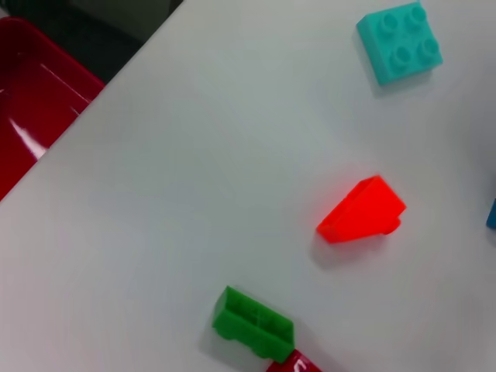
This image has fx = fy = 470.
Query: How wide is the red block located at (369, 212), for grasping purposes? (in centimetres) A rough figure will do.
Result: around 2 cm
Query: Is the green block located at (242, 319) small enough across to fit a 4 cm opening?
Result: yes
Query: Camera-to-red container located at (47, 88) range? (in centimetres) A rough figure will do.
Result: around 67 cm
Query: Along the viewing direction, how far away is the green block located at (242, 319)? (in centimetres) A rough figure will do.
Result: around 17 cm
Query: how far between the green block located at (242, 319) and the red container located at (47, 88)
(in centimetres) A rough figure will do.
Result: around 60 cm
